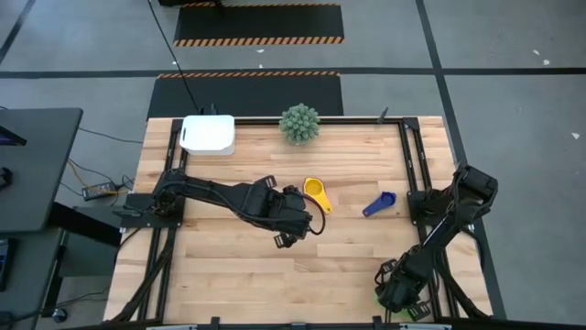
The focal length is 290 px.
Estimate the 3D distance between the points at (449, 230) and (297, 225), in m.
0.353
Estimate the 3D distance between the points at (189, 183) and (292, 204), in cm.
24.2
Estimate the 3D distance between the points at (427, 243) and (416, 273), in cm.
8.6
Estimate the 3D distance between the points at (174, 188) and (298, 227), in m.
0.273
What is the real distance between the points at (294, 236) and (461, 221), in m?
0.382
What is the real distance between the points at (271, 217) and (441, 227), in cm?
39.4
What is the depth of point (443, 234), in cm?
67.1
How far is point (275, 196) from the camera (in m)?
0.625
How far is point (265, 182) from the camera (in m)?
0.748
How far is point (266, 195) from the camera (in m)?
0.586
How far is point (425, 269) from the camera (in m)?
0.709
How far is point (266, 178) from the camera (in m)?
0.748
